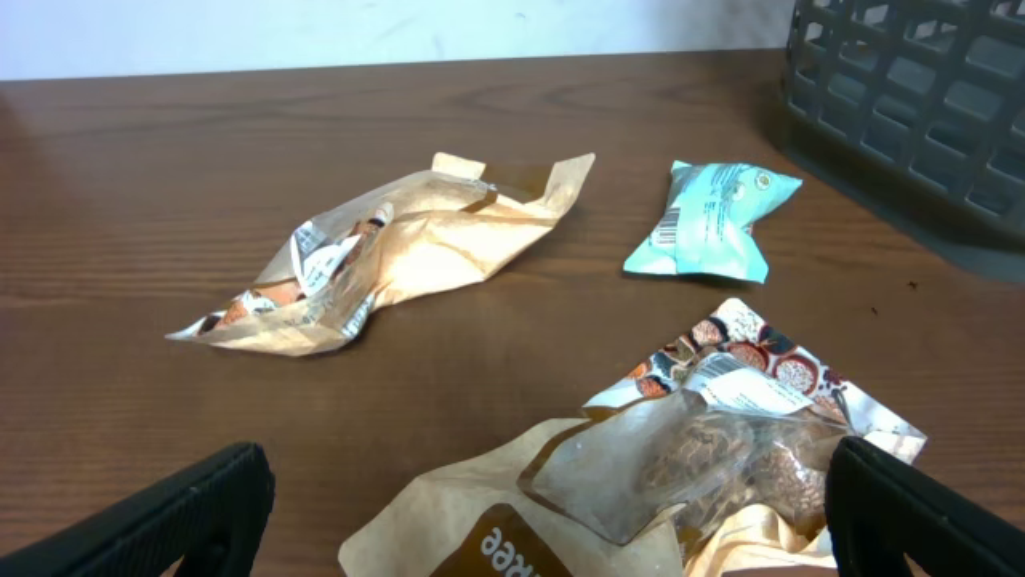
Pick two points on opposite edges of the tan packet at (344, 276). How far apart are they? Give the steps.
Physical span ~ 21.9 cm
Edge pixels: (213, 344), (573, 159)
Span in pixels = sqrt((573 - 213)**2 + (344 - 159)**2) = 405 px
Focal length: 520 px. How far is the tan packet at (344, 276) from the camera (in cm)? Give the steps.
Depth = focal length * physical span / span in pixels = 520 * 21.9 / 405 = 28.1 cm
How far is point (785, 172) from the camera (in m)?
0.398
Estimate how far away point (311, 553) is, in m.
0.211
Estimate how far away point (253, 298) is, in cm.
24.3
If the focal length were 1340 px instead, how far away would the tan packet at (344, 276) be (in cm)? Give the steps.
Depth = focal length * physical span / span in pixels = 1340 * 21.9 / 405 = 72.5 cm
